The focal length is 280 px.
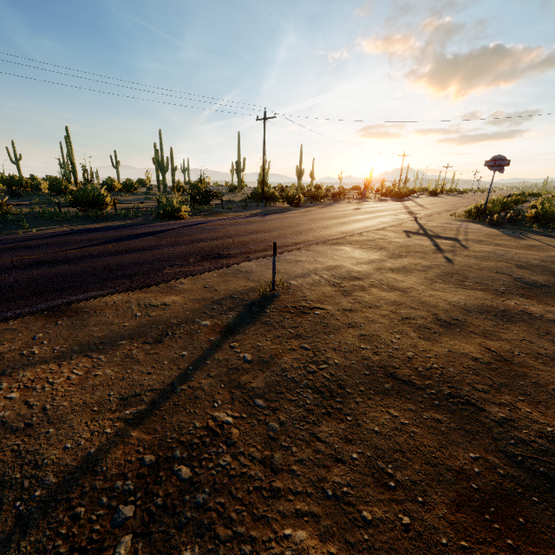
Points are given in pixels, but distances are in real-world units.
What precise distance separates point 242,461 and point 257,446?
0.21m

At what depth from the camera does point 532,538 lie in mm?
2154

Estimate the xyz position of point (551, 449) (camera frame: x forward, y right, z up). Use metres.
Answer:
(2.86, 2.82, -1.77)

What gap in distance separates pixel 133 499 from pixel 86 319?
3.43m

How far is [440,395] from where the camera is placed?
3496mm

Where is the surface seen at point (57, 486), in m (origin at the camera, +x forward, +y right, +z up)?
(2.23, -1.77, -1.68)

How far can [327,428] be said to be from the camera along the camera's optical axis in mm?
2914

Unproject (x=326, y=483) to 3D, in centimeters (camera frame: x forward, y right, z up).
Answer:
(240, 42, -178)

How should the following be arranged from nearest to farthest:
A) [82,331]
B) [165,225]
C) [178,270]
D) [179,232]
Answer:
[82,331]
[178,270]
[179,232]
[165,225]

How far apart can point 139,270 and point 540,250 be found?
1603cm

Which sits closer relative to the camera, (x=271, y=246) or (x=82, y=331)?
(x=82, y=331)

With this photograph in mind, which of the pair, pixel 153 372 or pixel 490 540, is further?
pixel 153 372

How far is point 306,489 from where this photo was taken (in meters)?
2.33

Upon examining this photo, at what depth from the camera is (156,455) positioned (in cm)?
252

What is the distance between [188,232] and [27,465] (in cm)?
1052

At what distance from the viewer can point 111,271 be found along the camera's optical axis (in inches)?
269

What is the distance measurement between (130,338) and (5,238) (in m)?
9.67

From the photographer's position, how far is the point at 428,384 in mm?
3658

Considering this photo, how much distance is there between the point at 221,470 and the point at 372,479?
1.34 meters

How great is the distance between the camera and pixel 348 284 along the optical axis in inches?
273

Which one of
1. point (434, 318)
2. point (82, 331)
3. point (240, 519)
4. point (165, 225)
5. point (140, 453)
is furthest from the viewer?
point (165, 225)

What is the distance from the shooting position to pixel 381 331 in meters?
4.81

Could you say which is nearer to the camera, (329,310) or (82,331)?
(82,331)
